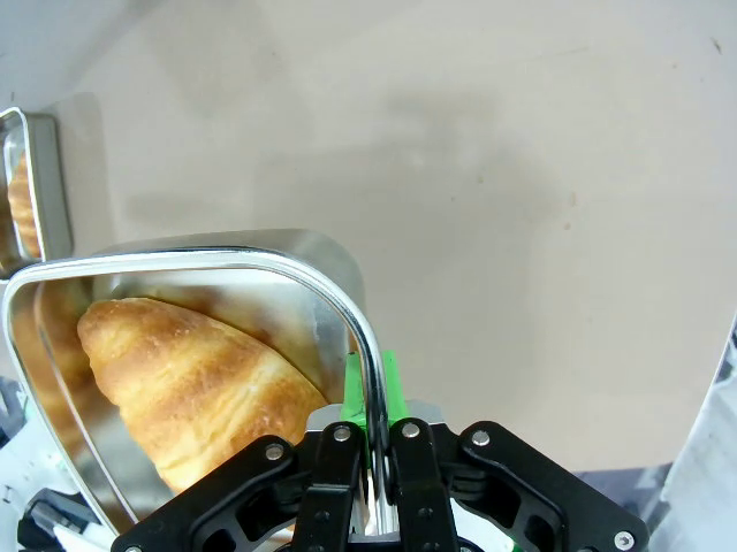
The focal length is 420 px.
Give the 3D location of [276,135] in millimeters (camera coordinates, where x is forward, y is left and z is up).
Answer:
(319, 75, 121)

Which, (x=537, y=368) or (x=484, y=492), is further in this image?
(x=537, y=368)

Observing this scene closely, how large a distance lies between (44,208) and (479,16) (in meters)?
0.438

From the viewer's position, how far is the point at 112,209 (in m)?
0.357

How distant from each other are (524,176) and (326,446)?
0.913 ft

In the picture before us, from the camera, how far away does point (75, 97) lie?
0.322 metres

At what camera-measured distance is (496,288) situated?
34.0cm

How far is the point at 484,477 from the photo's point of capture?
0.092 meters

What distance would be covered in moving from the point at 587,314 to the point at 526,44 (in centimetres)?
23.5

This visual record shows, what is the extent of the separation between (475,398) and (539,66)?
29.7cm

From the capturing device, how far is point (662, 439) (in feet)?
1.218

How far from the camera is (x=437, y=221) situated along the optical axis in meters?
0.328

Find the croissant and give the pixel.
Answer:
(195,384)

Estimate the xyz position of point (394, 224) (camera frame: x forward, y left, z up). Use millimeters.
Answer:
(333, -20, 48)

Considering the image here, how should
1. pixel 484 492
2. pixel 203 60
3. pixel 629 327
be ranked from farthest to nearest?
pixel 629 327 → pixel 203 60 → pixel 484 492

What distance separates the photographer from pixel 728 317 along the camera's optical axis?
1.046ft

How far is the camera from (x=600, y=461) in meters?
0.387

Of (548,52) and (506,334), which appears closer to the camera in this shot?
(548,52)
